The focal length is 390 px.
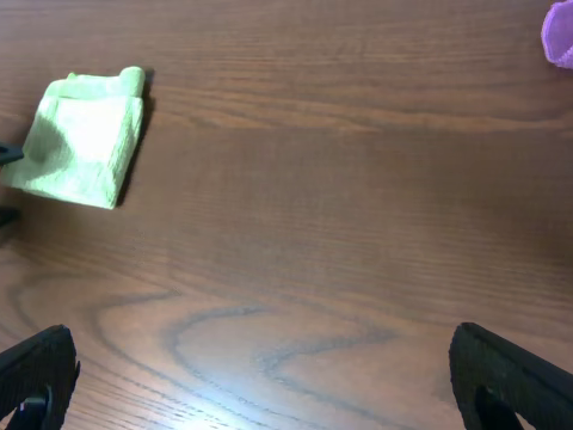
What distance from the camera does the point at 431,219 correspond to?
33.3cm

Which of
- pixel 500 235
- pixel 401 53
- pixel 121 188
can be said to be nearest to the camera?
pixel 500 235

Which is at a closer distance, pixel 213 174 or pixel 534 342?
pixel 534 342

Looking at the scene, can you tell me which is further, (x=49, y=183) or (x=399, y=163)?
(x=49, y=183)

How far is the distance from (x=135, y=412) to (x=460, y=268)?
0.994ft

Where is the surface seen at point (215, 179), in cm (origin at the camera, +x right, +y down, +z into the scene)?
(-7.3, -3.6, 39.3)

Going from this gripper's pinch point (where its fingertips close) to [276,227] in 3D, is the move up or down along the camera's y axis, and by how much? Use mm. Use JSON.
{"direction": "up", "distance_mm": 23}

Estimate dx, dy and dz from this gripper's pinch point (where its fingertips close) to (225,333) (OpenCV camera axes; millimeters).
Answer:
(-47, 70, 244)

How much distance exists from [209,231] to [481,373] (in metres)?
0.316

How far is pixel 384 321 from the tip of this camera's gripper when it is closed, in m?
0.241

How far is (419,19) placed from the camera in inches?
15.70

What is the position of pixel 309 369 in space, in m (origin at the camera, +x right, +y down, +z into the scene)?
(0.018, 0.125, 0.314)

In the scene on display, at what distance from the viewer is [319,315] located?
12.85 inches

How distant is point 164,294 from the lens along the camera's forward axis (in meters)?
0.364

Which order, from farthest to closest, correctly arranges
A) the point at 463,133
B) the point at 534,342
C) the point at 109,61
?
the point at 109,61, the point at 463,133, the point at 534,342

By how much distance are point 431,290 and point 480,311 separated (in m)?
0.036

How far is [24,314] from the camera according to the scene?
394 millimetres

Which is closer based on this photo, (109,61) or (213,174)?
(213,174)

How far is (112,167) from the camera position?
39.9 cm

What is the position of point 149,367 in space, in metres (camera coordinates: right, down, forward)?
(-0.125, 0.139, 0.345)

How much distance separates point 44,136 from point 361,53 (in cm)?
37.6

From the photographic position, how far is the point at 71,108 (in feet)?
1.463

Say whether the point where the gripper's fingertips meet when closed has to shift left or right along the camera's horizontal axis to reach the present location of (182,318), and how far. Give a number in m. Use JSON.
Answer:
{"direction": "left", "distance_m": 0.089}

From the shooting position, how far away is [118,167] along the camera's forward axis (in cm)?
40.3

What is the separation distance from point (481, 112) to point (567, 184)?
89 mm

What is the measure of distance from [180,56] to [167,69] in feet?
0.075

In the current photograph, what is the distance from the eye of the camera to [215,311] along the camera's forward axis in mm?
348
